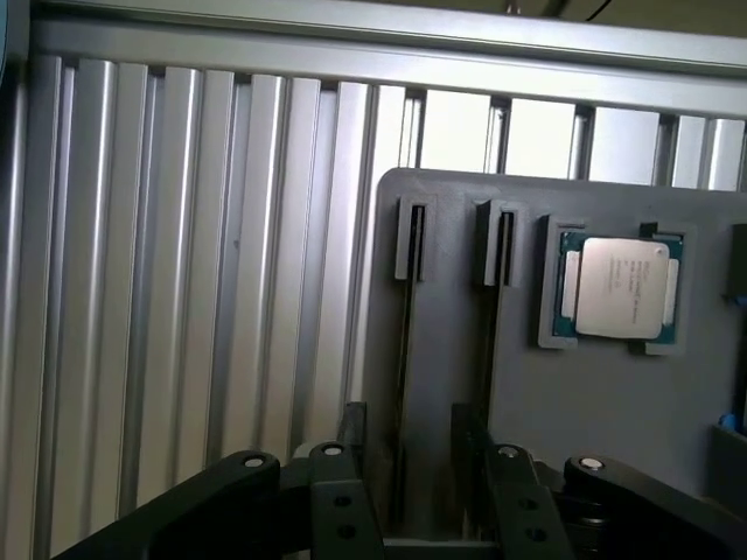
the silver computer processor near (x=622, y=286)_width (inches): 1.5
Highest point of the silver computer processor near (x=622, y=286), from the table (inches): 0.8
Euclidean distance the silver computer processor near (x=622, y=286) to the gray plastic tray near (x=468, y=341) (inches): 2.7
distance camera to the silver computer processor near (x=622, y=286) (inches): 7.6
